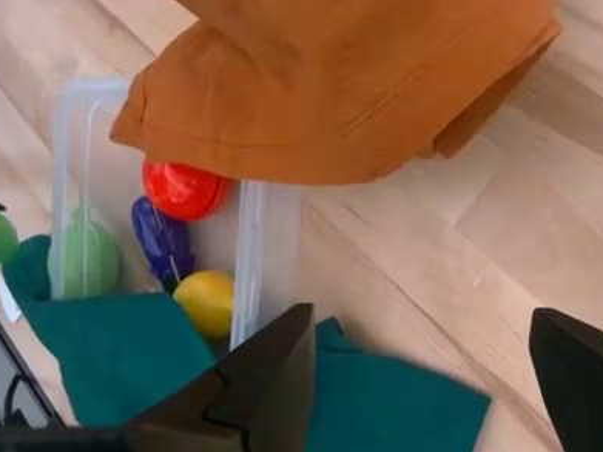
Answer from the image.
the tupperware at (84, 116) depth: 349 millimeters
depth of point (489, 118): 245 millimeters
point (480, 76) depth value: 118 millimeters
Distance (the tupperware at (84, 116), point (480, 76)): 296 millimeters
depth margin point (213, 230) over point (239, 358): 288 millimeters
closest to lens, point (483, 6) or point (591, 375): point (591, 375)
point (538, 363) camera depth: 96 millimeters
